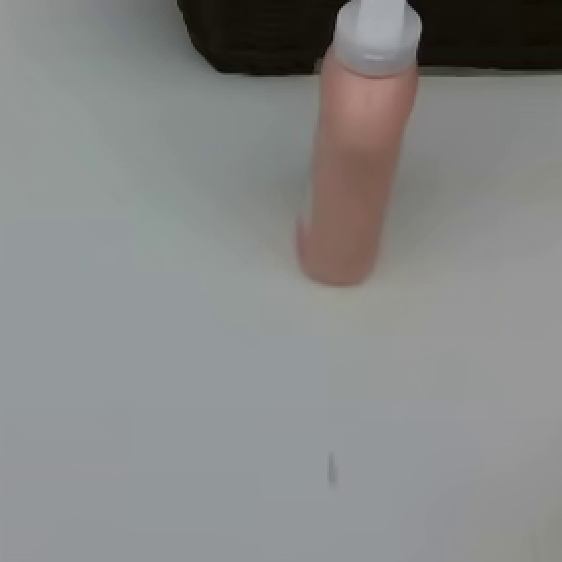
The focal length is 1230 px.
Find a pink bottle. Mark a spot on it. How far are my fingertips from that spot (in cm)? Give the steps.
Where the fingertips would meet: at (176, 546), depth ~ 12.4 cm
Pink bottle: at (368, 67), depth ~ 39.3 cm
Forward = object depth - fingertip depth = 39.3 - 12.4 = 26.9 cm
Right of the fingertips ~ 6.8 cm
Down from the fingertips ~ -8.7 cm
Distance = sqrt(forward**2 + right**2 + down**2) = sqrt(26.9**2 + 6.8**2 + (-8.7)**2) = 29.1 cm
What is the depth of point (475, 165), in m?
0.51
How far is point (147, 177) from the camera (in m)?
0.50
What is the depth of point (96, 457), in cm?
41.7
